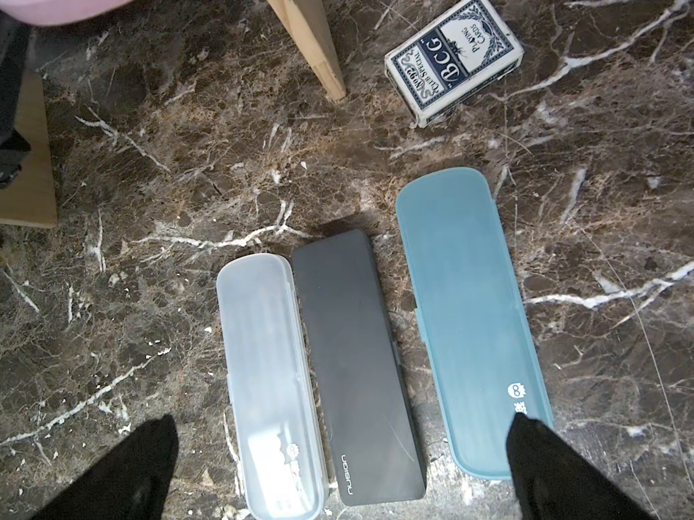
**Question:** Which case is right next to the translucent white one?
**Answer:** The dark grey case

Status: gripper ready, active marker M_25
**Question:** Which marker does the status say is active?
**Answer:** M_25

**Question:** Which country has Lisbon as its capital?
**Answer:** Portugal

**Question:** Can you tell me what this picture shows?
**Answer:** Three long, slim cases and a box of playing cards lie on a dark brown marble-patterned surface, with gripper fingers at the bottom edge.

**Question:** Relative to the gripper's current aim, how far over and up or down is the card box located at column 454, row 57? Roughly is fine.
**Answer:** right 4 in and up 3 in

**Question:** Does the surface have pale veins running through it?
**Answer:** Yes, it has pale veins running through it.

